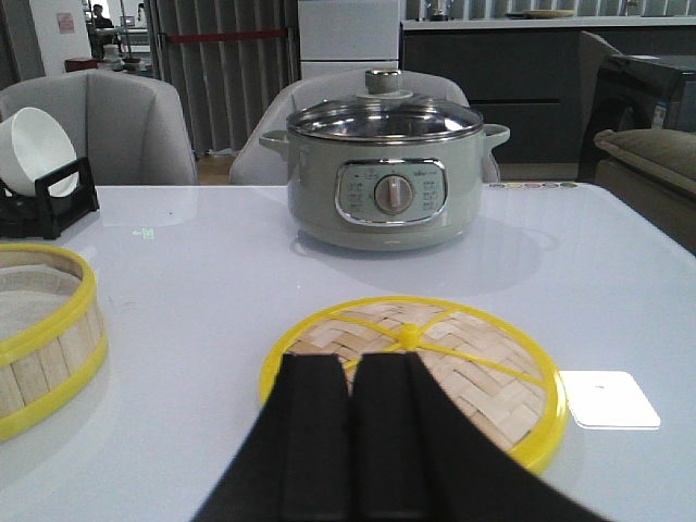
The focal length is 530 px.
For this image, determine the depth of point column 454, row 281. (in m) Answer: Close to 0.567 m.
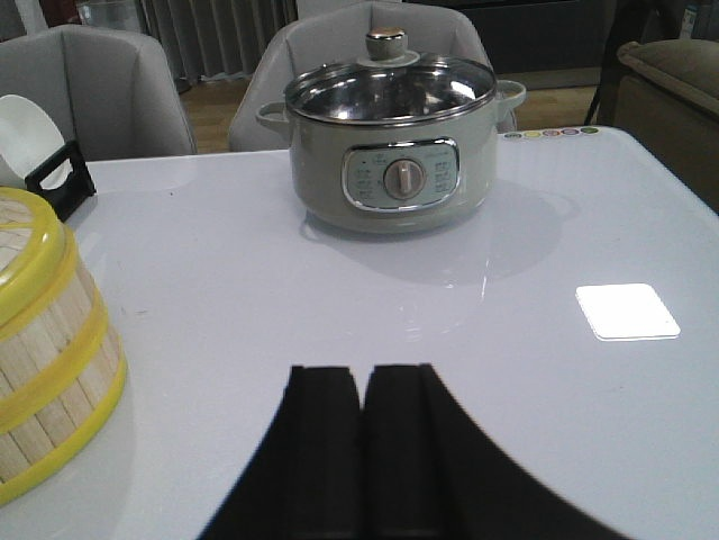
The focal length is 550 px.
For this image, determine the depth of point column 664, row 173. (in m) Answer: Close to 0.705 m.
